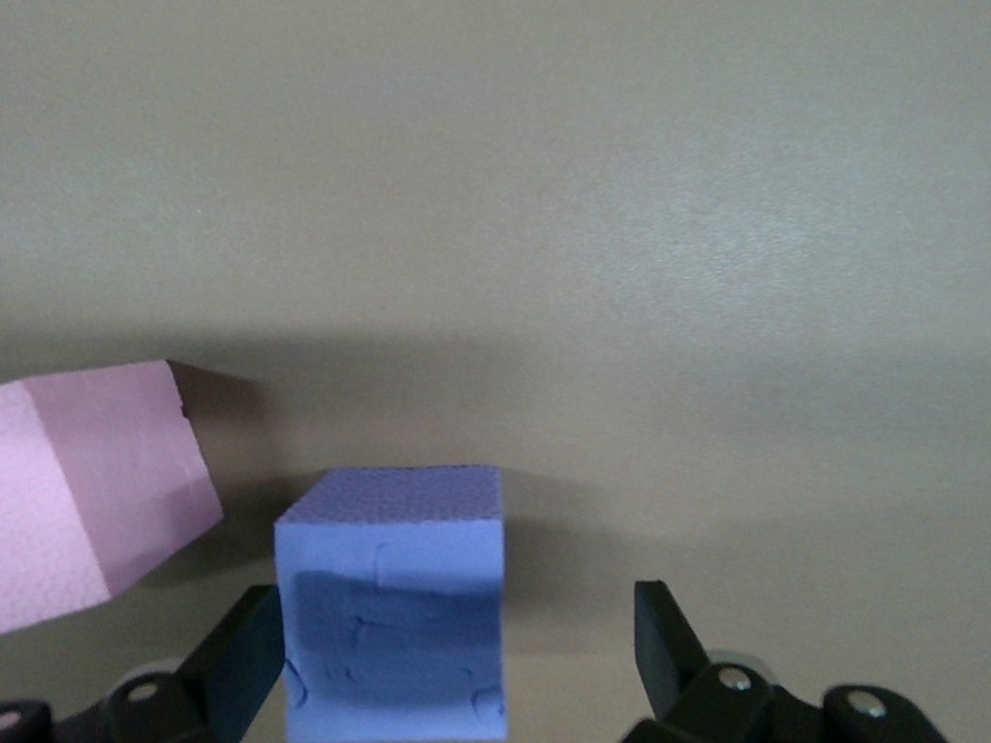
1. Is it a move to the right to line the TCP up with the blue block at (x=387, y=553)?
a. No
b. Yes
a.
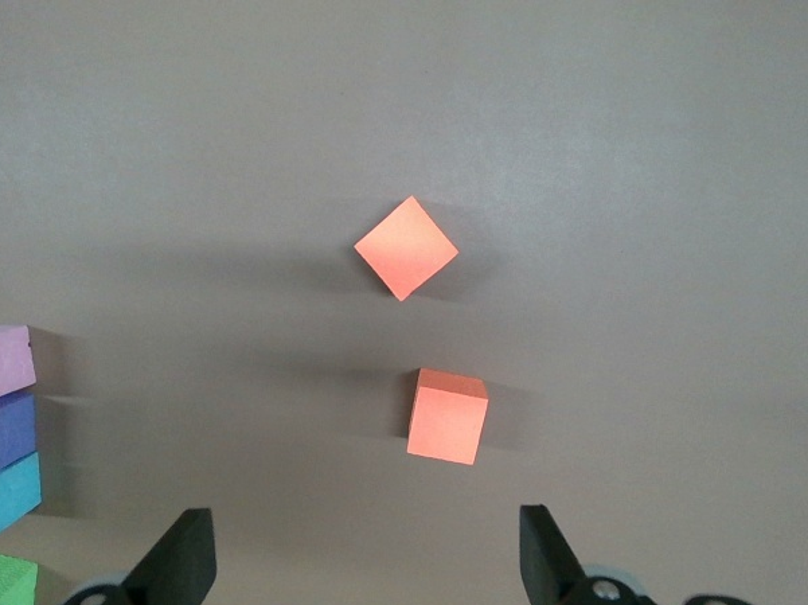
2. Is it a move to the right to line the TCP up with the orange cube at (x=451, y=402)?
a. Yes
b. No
a.
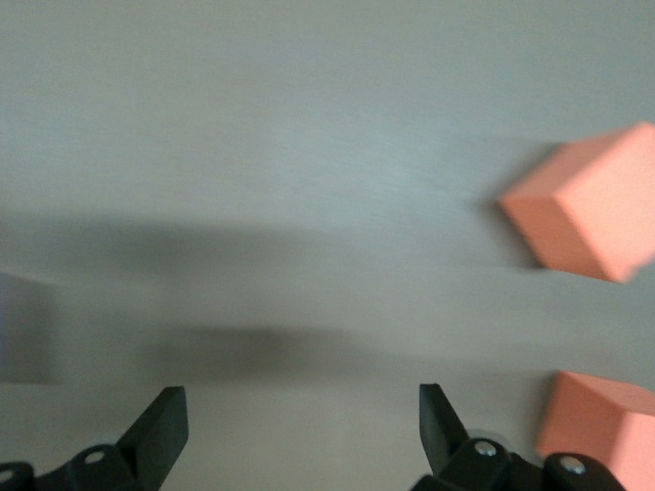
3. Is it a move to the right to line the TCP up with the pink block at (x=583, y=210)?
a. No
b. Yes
b.
